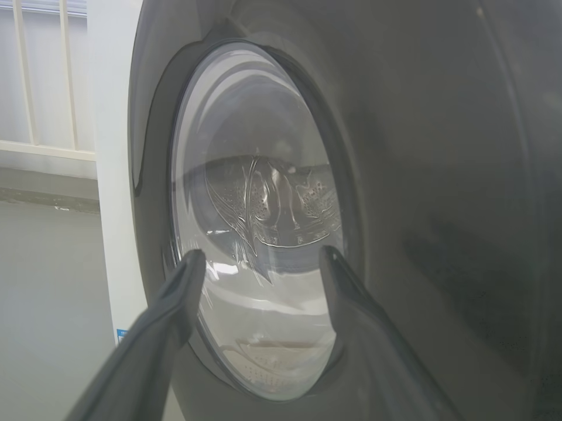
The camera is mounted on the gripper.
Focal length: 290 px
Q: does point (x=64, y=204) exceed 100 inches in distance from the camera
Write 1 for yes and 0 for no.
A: 0
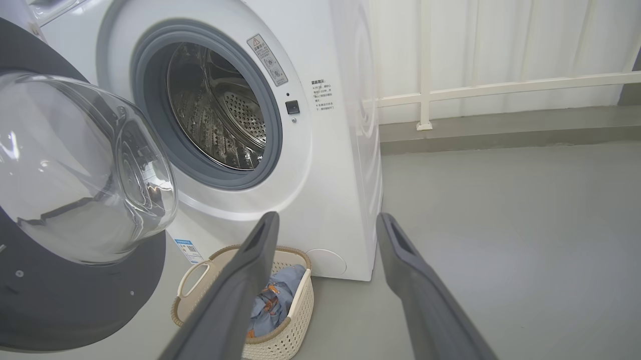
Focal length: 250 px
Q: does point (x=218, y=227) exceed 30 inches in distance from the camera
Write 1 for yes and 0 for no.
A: 0
